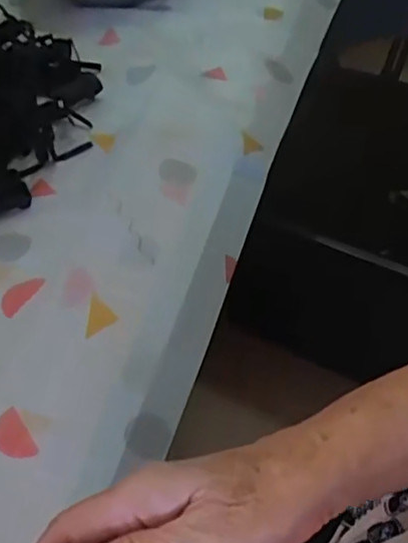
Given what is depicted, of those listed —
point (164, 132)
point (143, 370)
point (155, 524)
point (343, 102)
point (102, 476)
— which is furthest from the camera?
point (343, 102)

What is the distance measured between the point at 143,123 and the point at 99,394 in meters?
0.273

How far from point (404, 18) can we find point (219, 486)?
935mm

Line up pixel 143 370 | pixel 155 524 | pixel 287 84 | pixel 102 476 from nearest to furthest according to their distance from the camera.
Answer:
pixel 155 524
pixel 102 476
pixel 143 370
pixel 287 84

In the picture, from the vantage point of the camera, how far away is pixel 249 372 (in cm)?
104.2

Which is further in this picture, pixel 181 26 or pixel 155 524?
pixel 181 26

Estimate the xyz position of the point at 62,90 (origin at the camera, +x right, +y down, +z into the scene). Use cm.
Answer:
(-13.6, -17.2, 58.8)

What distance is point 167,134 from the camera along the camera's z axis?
0.541 meters

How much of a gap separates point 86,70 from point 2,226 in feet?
0.705

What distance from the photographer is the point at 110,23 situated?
0.665m

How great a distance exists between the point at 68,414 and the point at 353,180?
3.024ft

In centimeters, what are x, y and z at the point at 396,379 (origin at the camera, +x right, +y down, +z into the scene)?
(9.7, 5.5, 30.4)

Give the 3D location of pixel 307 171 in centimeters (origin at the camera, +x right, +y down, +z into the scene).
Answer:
(19.6, -18.8, 116.5)

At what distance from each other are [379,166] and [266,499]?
987 mm

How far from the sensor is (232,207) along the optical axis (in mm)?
494

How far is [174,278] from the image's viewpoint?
438mm

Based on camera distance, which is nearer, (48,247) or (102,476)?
(102,476)

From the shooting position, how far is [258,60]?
2.060 ft

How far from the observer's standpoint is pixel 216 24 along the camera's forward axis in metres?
0.656

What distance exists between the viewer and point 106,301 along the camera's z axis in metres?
0.428

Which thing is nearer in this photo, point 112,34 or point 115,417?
point 115,417

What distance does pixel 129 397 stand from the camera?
0.385 meters

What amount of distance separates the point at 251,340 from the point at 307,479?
0.795m
